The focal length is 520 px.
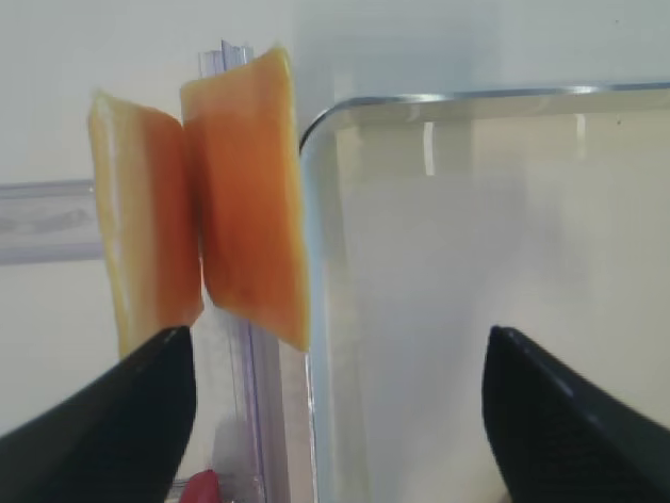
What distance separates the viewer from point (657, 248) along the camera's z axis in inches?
9.43

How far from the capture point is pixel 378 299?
243 mm

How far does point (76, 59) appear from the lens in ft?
0.692

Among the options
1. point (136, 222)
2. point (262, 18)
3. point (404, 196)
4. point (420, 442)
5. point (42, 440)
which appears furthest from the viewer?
point (420, 442)

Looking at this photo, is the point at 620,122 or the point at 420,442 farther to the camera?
the point at 420,442

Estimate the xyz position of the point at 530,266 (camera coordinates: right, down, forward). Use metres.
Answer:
(0.090, 0.007, 0.241)

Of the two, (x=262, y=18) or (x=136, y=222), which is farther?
(x=262, y=18)

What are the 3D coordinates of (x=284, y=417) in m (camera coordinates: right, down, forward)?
(-0.024, 0.078, 0.251)

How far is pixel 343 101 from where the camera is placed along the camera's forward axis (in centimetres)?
21.9

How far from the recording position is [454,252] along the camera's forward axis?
0.782 feet

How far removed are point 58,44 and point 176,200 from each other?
94 mm

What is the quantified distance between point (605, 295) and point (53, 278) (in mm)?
251

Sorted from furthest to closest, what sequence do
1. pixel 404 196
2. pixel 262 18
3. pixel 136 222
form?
1. pixel 404 196
2. pixel 262 18
3. pixel 136 222

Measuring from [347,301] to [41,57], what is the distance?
16.5 cm

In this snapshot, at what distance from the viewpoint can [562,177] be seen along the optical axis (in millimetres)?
230

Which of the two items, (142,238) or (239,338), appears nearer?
(142,238)

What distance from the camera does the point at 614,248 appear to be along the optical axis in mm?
239

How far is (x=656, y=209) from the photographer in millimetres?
235

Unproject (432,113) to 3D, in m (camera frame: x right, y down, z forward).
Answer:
(0.042, -0.059, 0.222)

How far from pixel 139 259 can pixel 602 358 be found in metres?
0.216

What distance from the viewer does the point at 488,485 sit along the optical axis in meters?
0.269

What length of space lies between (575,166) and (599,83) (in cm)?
3.6

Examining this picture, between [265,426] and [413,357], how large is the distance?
0.078 metres
